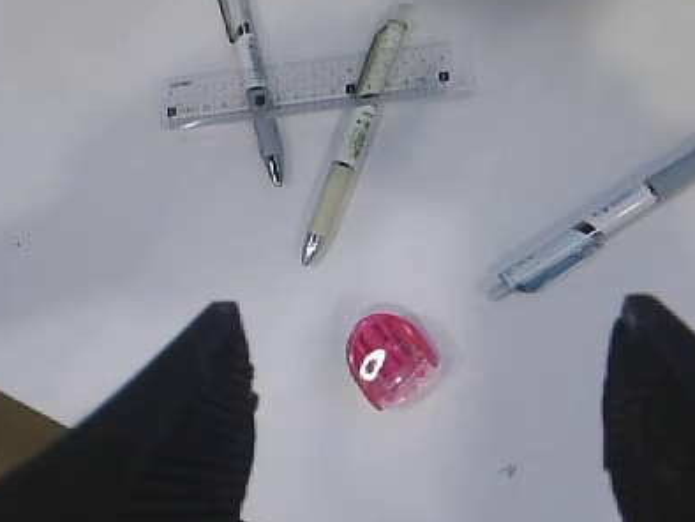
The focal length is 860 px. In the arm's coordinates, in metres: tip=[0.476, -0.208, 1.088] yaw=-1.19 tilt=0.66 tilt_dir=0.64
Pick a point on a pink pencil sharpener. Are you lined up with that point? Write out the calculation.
Pink pencil sharpener: pixel (394, 358)
Where the gripper would land, going straight down: (532, 323)
Offset right in the image ≈ -0.064 m
Offset up in the image ≈ -0.015 m
Image right, in the arm's axes = (cos(yaw), sin(yaw)) = (cos(-1.19), sin(-1.19)) = (0.372, -0.928)
Image up, in the arm's axes = (-sin(yaw), cos(yaw)) = (0.928, 0.372)
Move = offset right × image right + offset up × image up = -0.064 × (0.372, -0.928) + (-0.015) × (0.928, 0.372) = (-0.038, 0.054) m
Goal = tip + move = (0.476, -0.208) + (-0.038, 0.054) = (0.438, -0.154) m
Distance to move = √((-0.038)² + 0.054²) = 0.066 m
Lined up (within 0.02 m)? 0.066 ≥ 0.02, so no
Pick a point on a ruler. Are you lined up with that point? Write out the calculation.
Ruler: pixel (205, 99)
Where the gripper would land, going straight down: (532, 323)
Offset right in the image ≈ -0.174 m
Offset up in the image ≈ 0.121 m
Image right, in the arm's axes = (cos(yaw), sin(yaw)) = (cos(-1.19), sin(-1.19)) = (0.372, -0.928)
Image up, in the arm's axes = (-sin(yaw), cos(yaw)) = (0.928, 0.372)
Move = offset right × image right + offset up × image up = -0.174 × (0.372, -0.928) + 0.121 × (0.928, 0.372) = (0.048, 0.206) m
Goal = tip + move = (0.476, -0.208) + (0.048, 0.206) = (0.524, -0.002) m
Distance to move = √(0.048² + 0.206²) = 0.212 m
Lined up (within 0.02 m)? 0.212 ≥ 0.02, so no
